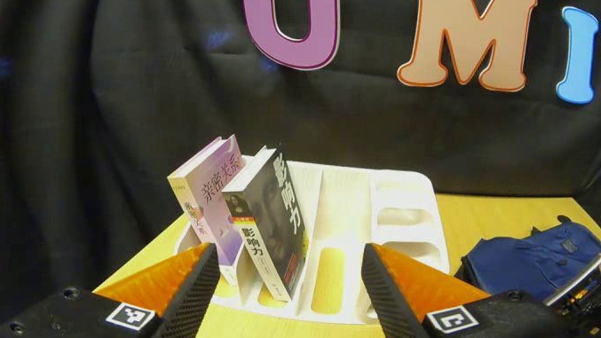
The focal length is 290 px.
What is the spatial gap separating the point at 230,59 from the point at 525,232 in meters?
0.807

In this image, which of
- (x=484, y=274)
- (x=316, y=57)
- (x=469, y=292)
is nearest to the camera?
(x=469, y=292)

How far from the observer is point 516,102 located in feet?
1.582

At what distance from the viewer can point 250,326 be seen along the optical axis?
36.1cm

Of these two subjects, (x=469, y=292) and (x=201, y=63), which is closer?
(x=469, y=292)

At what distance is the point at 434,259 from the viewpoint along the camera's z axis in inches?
12.00

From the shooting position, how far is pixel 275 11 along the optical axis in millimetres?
462

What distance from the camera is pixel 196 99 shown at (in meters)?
0.596

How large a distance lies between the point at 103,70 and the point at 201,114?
0.953 ft

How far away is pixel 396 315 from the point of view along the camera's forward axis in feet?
0.303

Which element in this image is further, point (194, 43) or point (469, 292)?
point (194, 43)

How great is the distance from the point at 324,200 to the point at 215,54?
40.7 centimetres

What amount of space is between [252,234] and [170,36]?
50.9cm

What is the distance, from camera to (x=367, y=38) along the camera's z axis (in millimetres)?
466

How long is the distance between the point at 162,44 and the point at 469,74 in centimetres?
66.6

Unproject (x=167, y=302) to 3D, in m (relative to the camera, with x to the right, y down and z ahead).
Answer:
(-0.049, 0.060, 0.089)

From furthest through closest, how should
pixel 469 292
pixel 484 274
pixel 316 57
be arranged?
pixel 316 57 > pixel 484 274 > pixel 469 292

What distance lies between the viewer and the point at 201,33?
1.669 feet

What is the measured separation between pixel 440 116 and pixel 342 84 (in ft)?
0.745

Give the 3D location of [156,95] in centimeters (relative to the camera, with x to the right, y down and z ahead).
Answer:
(-34.1, -18.7, 58.7)

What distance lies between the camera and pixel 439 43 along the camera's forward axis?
0.442m

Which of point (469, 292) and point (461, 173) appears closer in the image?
point (469, 292)

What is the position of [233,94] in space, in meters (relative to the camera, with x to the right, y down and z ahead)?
(-0.146, -0.182, 0.588)
